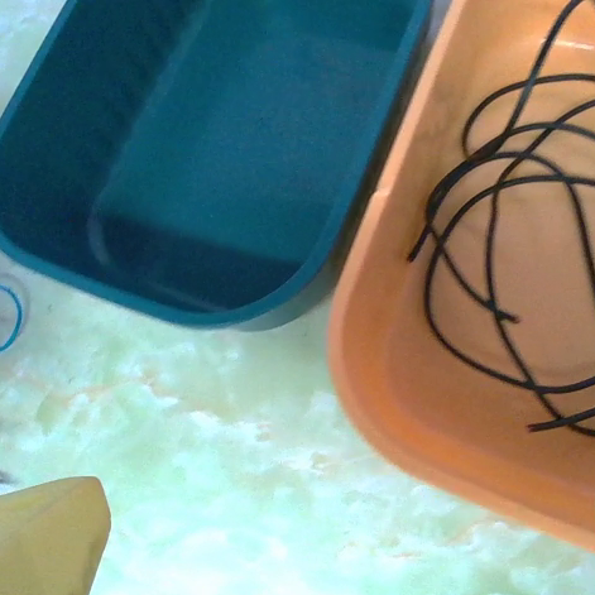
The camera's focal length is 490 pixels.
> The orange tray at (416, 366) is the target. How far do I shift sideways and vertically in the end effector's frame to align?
0.032 meters to the right, then 0.049 meters down
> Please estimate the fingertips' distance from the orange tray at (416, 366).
approximately 0.137 meters
